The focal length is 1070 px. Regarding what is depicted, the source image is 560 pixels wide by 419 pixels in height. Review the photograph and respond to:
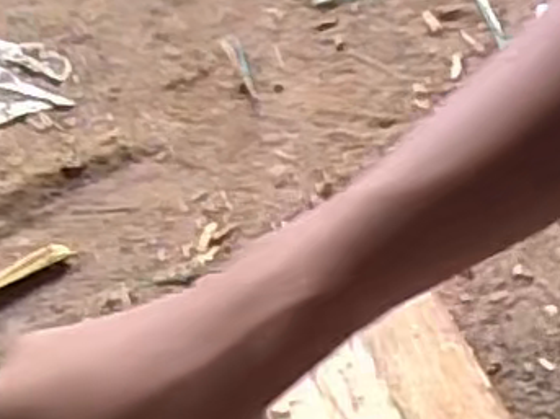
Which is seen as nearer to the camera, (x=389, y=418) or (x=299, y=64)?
(x=389, y=418)

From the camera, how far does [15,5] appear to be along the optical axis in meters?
0.689

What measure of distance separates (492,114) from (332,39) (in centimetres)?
34.9

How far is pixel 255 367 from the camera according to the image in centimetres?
30.1

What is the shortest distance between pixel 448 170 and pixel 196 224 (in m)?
0.270

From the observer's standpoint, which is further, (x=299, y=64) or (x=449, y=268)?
(x=299, y=64)

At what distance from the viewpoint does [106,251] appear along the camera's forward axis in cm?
54.6

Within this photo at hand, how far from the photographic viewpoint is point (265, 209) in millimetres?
554

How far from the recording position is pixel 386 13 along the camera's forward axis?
65.4 centimetres

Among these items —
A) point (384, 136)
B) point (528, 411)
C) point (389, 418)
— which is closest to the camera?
point (389, 418)

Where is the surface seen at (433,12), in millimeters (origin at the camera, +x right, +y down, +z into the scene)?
(94, -121, 649)

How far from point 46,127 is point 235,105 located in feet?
0.352

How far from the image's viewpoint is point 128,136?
601 millimetres

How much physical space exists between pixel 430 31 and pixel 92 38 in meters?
0.208

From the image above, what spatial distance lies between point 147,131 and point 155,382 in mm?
321

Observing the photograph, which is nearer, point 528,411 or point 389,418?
point 389,418

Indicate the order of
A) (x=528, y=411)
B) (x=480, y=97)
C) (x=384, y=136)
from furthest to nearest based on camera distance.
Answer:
(x=384, y=136)
(x=528, y=411)
(x=480, y=97)

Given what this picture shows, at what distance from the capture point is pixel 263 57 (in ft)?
2.090

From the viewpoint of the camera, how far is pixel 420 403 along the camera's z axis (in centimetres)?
41.5

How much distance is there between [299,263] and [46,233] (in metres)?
0.287

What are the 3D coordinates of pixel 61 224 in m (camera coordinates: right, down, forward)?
(-0.113, 0.008, 0.558)

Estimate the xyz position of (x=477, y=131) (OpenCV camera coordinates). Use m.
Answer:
(0.056, -0.022, 0.302)

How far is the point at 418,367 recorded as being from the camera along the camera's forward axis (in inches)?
17.04
